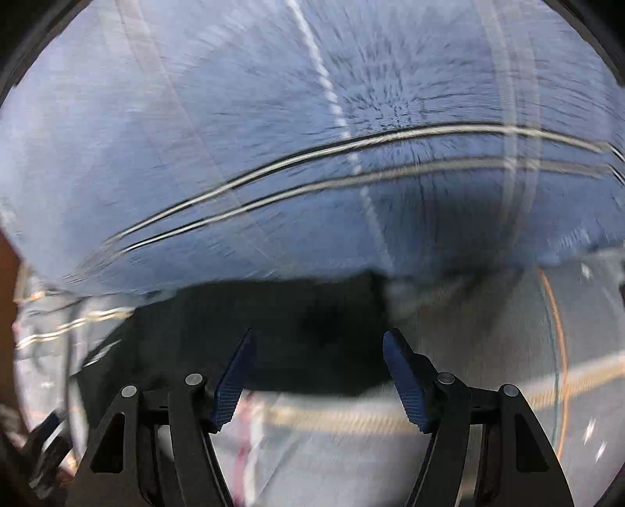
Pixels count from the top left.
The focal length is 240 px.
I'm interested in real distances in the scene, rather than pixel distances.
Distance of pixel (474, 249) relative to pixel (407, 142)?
9.1 cm
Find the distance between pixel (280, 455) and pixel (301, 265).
14.3 cm
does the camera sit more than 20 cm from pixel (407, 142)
no
